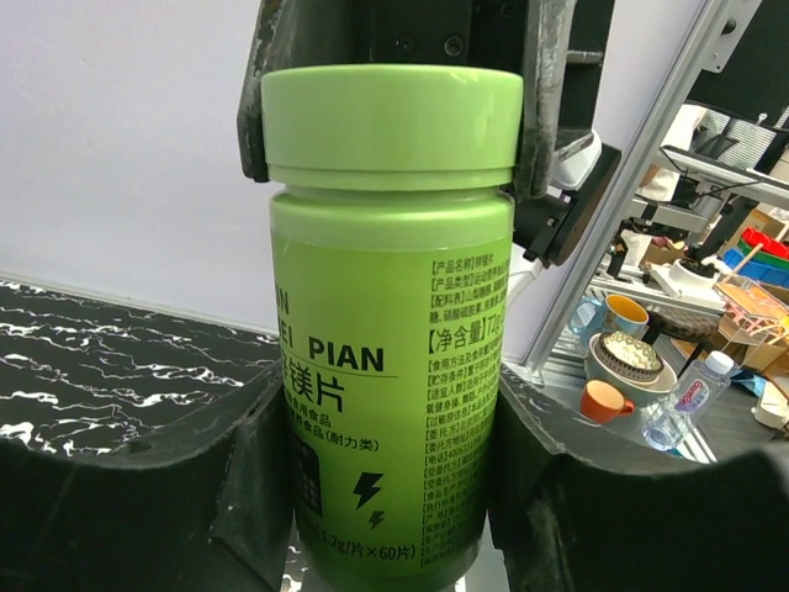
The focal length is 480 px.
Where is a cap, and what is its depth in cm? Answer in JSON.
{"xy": [719, 363], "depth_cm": 68.5}
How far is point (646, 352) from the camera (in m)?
0.822
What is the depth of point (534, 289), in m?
0.813
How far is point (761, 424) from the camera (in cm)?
233.6
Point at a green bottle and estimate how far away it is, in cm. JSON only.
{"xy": [390, 157], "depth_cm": 7.3}
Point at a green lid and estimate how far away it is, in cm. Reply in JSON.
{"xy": [365, 126], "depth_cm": 7.2}
